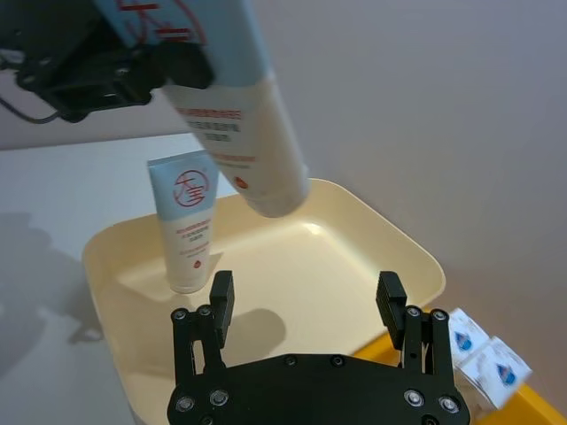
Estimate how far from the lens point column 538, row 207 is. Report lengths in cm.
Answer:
31.0
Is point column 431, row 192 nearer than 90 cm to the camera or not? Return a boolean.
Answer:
true
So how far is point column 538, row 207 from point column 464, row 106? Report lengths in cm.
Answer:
11.8
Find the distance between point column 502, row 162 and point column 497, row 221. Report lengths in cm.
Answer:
5.9
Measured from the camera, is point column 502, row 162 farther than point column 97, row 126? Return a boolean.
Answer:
false
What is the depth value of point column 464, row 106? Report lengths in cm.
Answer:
34.7
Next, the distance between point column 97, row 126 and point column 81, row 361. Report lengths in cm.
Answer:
49.8
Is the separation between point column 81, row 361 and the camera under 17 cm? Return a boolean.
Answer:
false
